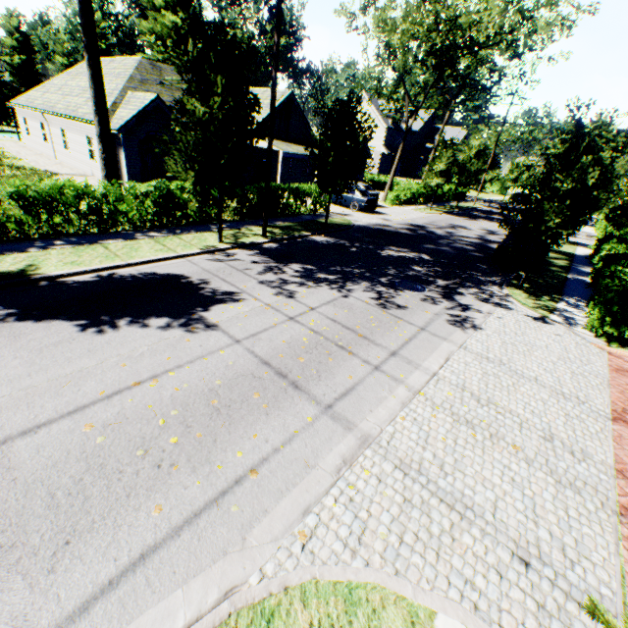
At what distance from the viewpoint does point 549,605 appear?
3.58 m

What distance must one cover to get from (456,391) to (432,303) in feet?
15.1

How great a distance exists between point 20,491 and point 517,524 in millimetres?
6486

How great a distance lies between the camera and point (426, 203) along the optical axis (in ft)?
112

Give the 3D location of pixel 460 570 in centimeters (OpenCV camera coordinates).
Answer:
(174, 305, 373)

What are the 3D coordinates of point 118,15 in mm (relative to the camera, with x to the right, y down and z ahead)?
(-35263, -53823, 56562)

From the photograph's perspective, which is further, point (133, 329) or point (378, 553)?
point (133, 329)

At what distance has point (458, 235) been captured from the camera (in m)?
22.1

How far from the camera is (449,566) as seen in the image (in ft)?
12.3

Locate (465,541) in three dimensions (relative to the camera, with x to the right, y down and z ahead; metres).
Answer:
(1.95, 2.92, 4.03)

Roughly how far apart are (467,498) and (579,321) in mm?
9887

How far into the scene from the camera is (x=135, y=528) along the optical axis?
3.67 metres

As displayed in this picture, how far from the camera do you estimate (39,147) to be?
1101 inches

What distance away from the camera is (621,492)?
510 centimetres

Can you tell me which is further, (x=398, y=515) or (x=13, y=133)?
(x=13, y=133)

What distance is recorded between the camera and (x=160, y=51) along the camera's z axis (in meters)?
47.8

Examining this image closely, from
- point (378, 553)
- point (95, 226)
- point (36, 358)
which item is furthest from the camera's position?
point (95, 226)

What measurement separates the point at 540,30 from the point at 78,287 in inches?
1228

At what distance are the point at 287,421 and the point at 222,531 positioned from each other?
6.20 ft

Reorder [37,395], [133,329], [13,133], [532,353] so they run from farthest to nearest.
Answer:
1. [13,133]
2. [532,353]
3. [133,329]
4. [37,395]

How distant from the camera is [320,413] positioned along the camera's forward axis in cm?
563

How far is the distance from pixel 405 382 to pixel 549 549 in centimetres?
329

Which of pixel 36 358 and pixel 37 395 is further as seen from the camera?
pixel 36 358
